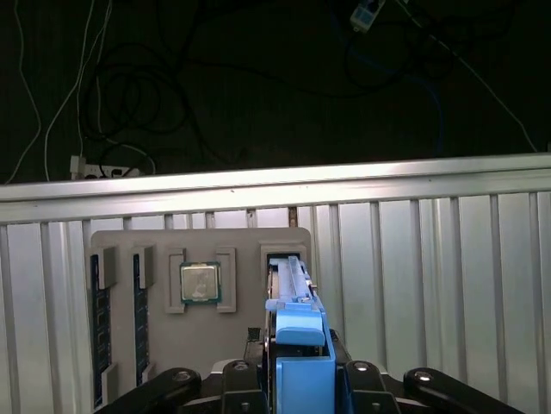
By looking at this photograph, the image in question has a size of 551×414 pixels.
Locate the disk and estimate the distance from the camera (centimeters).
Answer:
(290, 289), 16.9 centimeters

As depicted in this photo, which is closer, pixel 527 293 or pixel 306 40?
pixel 527 293

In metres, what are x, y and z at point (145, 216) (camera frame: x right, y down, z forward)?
(-0.125, 0.005, 0.327)

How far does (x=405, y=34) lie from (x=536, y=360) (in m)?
1.130

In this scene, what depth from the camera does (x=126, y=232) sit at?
32.2cm

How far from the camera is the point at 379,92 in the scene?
1.162 m

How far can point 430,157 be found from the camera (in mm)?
1172

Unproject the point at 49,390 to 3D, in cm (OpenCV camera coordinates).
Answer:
(-21.9, 17.3, 32.7)

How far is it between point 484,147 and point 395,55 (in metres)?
0.444

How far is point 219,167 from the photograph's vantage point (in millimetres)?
1153

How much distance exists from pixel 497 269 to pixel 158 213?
0.337 meters

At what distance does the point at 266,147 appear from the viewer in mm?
1155

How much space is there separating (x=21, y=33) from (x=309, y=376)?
1.516m

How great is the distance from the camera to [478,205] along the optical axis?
33.4cm

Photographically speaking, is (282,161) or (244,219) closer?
(244,219)

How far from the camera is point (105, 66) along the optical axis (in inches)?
45.19

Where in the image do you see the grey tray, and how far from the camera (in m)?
[120,241], 0.319 m

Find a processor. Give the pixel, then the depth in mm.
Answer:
[199, 284], 310 mm

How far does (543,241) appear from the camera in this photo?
0.336 metres
